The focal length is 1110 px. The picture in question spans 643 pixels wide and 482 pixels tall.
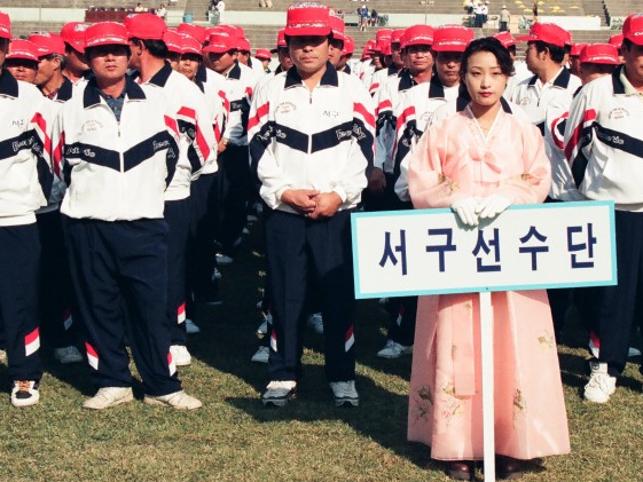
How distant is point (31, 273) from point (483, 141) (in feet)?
10.0

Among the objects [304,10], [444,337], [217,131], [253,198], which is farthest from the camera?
[253,198]

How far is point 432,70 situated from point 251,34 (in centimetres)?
3410

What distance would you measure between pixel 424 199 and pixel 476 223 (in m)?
0.38

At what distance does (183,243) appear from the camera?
8049 mm

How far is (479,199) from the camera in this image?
17.5 ft

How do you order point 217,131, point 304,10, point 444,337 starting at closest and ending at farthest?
point 444,337, point 304,10, point 217,131

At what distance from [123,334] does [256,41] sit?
116ft

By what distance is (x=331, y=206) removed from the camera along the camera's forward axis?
6.66 metres

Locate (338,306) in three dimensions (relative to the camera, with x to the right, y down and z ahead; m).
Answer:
(0.11, 0.40, 6.89)

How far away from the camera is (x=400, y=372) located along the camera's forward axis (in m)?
7.71

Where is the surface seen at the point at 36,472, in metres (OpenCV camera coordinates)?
(-1.44, 1.17, 5.81)

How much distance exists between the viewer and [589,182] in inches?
271

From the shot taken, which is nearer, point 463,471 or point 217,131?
point 463,471

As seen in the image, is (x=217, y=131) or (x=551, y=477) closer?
(x=551, y=477)

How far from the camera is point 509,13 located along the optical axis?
47380 millimetres

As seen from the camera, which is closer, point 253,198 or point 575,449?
point 575,449

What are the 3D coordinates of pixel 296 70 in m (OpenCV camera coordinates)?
(-0.16, -1.05, 6.85)

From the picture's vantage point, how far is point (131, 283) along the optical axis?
22.1 ft

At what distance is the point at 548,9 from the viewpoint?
1918 inches

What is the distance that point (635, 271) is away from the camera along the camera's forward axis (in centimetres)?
693

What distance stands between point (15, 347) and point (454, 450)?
2903mm

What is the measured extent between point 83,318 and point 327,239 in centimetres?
156
